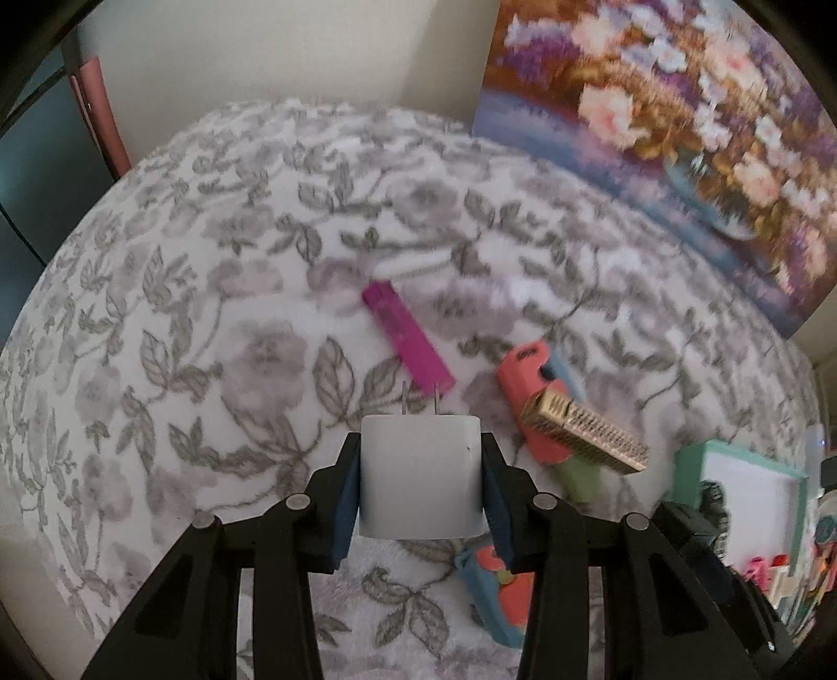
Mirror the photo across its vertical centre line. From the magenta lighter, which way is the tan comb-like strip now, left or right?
left
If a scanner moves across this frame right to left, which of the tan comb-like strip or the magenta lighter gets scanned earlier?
the tan comb-like strip
